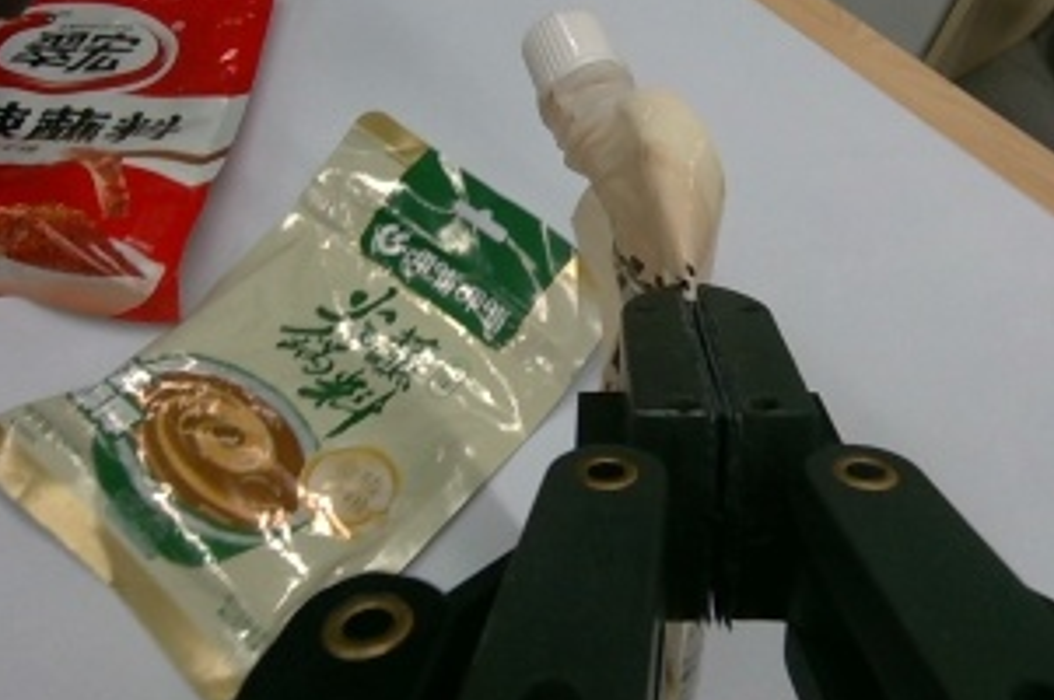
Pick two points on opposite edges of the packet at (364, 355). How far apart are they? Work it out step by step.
Physical size ≈ 17.1 cm
Edges: (96, 571), (533, 221)
Size in the image = √((533 − 96)² + (571 − 221)²) = 560 px
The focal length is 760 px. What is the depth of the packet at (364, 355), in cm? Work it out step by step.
Depth = focal length × physical size / size in the image = 760 × 17.1 / 560 = 23.2 cm
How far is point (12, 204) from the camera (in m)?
0.251
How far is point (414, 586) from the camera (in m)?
0.060
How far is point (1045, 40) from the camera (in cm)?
180.1
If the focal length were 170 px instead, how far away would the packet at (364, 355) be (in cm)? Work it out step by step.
Depth = focal length × physical size / size in the image = 170 × 17.1 / 560 = 5.2 cm
